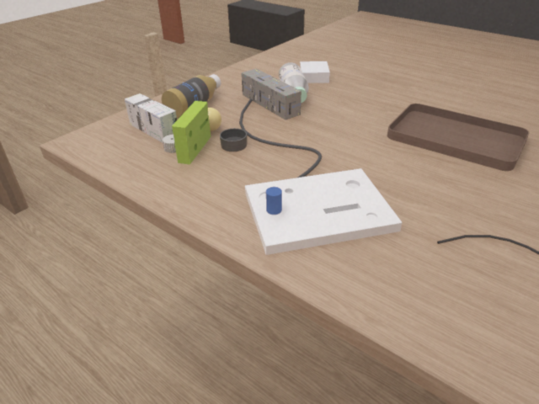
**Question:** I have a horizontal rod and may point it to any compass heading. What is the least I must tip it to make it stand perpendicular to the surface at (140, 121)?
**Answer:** ~0 deg

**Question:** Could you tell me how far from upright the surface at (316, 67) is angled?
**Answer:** ~90 deg

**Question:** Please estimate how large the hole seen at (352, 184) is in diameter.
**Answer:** ~2.1 cm

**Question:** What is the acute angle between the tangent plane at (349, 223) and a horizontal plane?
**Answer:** ~0 deg

